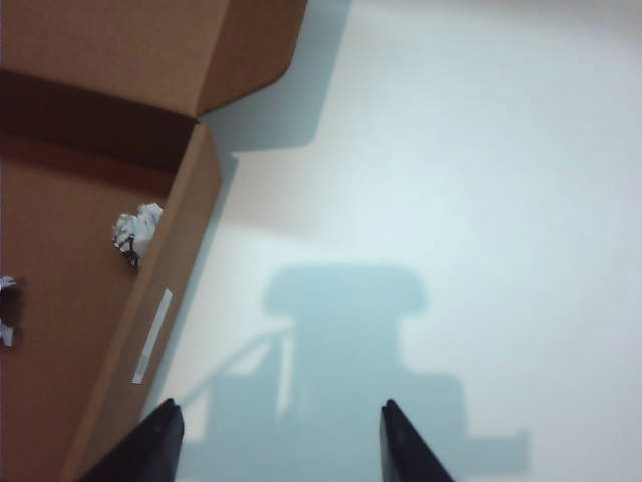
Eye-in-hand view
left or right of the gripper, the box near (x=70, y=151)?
Left.
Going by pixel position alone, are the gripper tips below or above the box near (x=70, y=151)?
Below.
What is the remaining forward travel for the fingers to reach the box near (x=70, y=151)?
0.190 metres forward.
